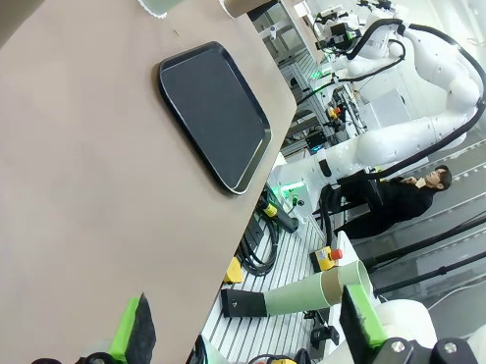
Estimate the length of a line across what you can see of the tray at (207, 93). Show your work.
True size ~ 26.3 cm
Edges: (181, 53), (254, 169)
Size in the image = sqrt((254 - 181)**2 + (169 - 53)**2) = 137 px
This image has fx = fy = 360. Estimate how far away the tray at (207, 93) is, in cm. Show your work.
Depth = focal length * true size / size in the image = 360 * 26.3 / 137 = 69.1 cm
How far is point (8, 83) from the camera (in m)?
0.290
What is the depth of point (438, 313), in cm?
281.1
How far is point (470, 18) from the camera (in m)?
3.528
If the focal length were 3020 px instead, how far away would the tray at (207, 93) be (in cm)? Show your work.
Depth = focal length * true size / size in the image = 3020 * 26.3 / 137 = 579.8 cm
